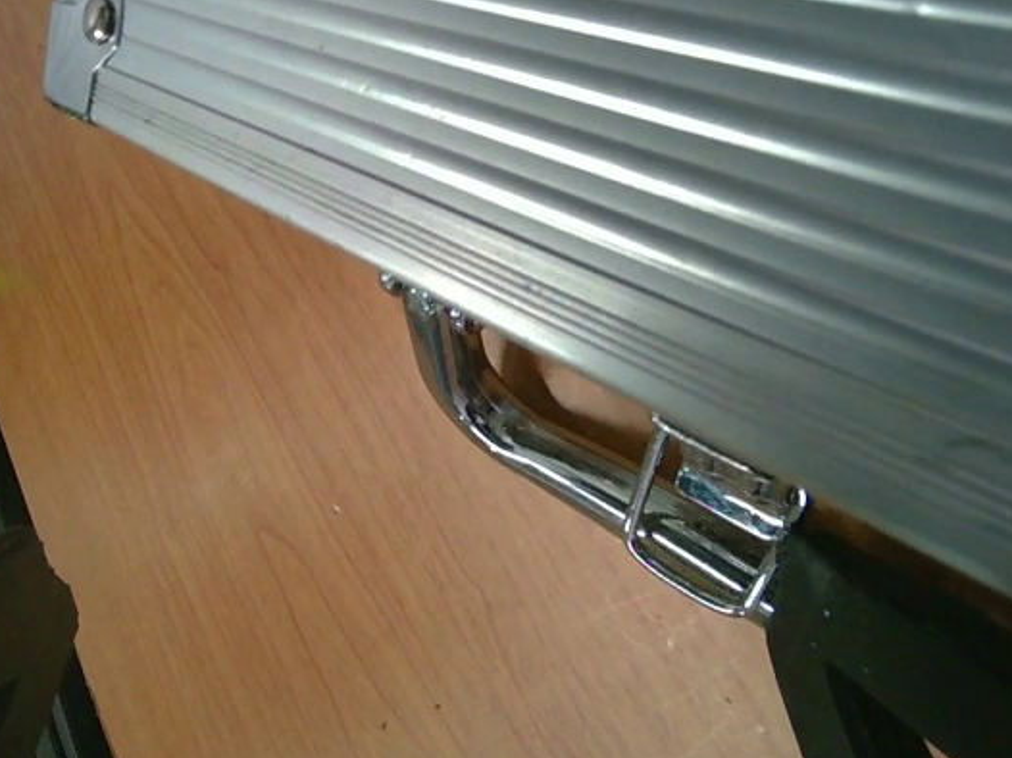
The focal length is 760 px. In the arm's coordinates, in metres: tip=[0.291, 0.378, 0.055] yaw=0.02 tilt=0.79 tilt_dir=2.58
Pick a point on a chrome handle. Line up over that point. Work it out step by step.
Chrome handle: pixel (707, 526)
Spot straight below the gripper: (567, 500)
Error right in the picture ≈ 0.023 m
Error up in the picture ≈ 0.002 m
Picture right, in the arm's axes = (cos(yaw), sin(yaw)) = (cos(0.02), sin(0.02)) = (1.000, 0.020)
Picture up, in the arm's axes = (-sin(yaw), cos(yaw)) = (-0.020, 1.000)
Move = error right × picture right + error up × picture up = 0.023 × (1.000, 0.020) + 0.002 × (-0.020, 1.000) = (0.023, 0.002) m
Goal = tip + move = (0.291, 0.378) + (0.023, 0.002) = (0.314, 0.380) m
Length of the move = √(0.023² + 0.002²) = 0.023 m
Lined up before moving (within 0.02 m)? 0.023 ≥ 0.02, so no
